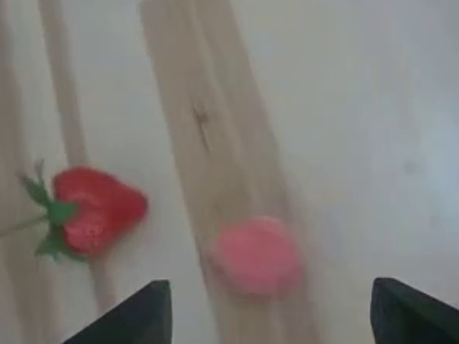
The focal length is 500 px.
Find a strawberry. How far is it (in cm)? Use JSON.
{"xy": [95, 208], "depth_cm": 17.3}
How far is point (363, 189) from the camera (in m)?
0.18
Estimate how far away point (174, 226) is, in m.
0.19
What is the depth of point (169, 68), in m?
0.20
